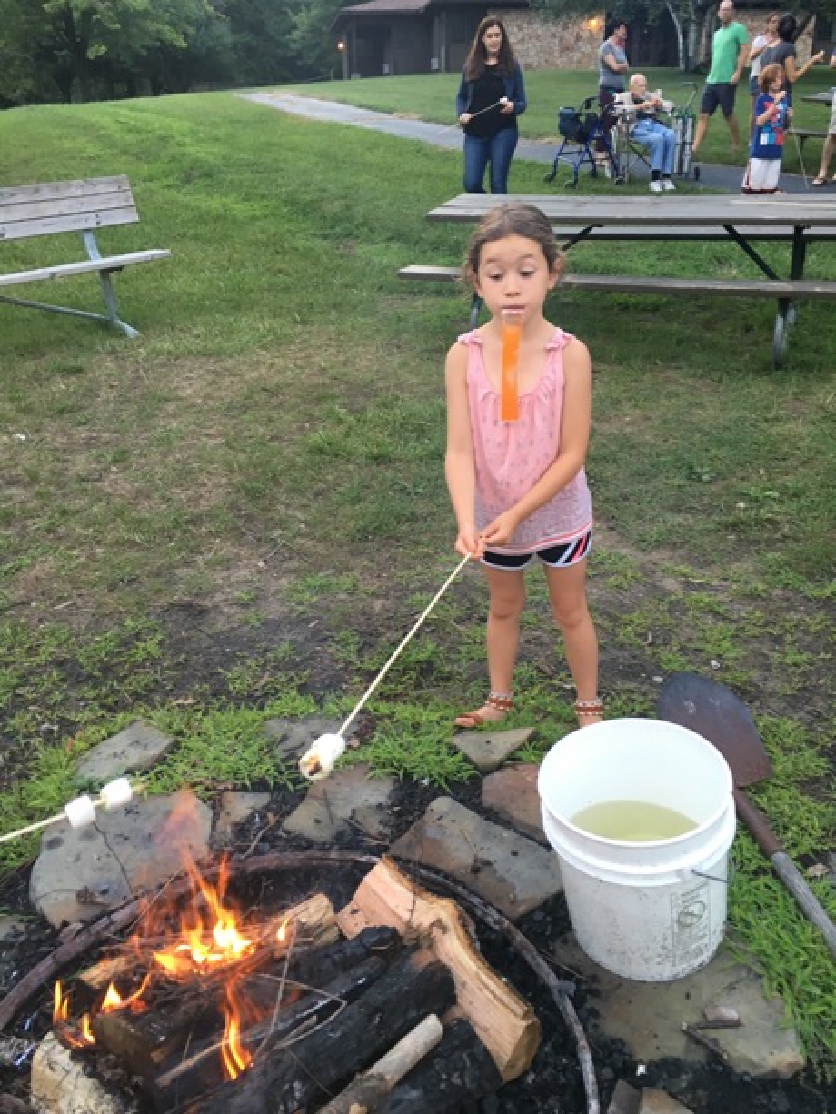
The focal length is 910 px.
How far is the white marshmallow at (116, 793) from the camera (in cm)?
177.9
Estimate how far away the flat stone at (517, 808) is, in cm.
260.6
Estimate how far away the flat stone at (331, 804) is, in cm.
261.0
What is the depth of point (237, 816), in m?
2.62
